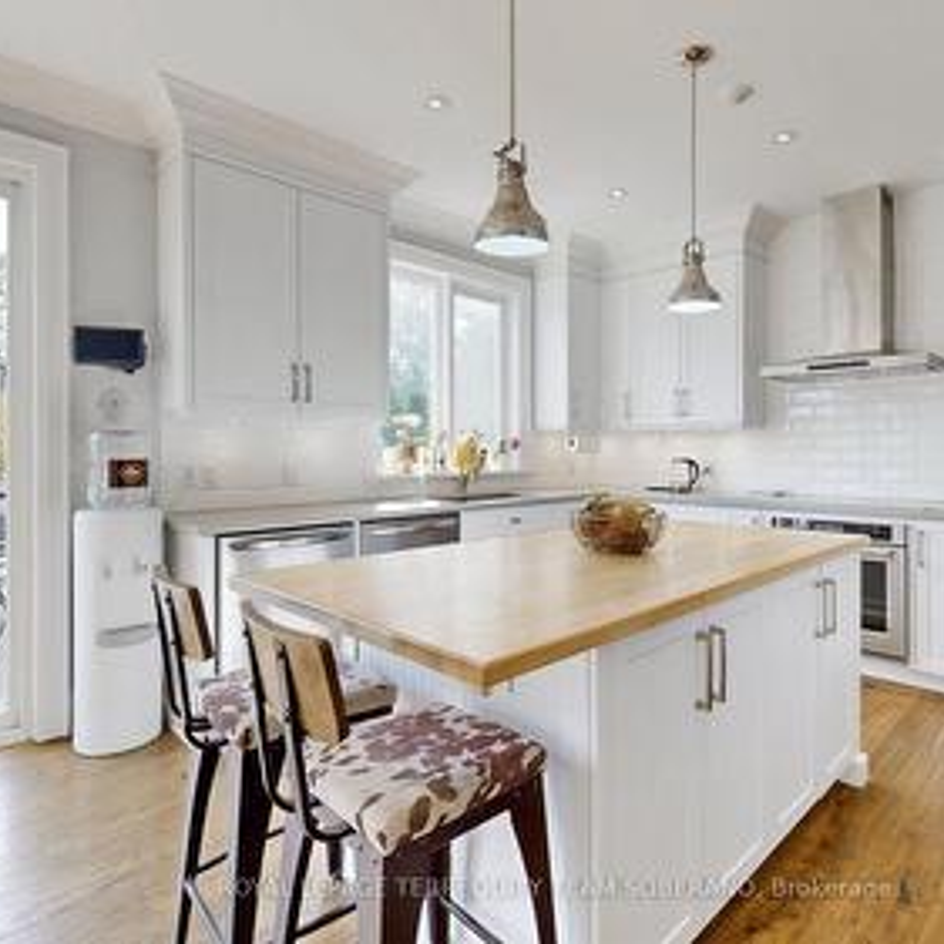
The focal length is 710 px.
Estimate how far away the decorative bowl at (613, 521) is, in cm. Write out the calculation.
Edge pixels: (573, 524), (664, 524)
Real size ≈ 26.6 cm
Apparent size = 664 − 573 = 91 px
Distance = focal length × real size / apparent size = 710 × 26.6 / 91 = 207.5 cm
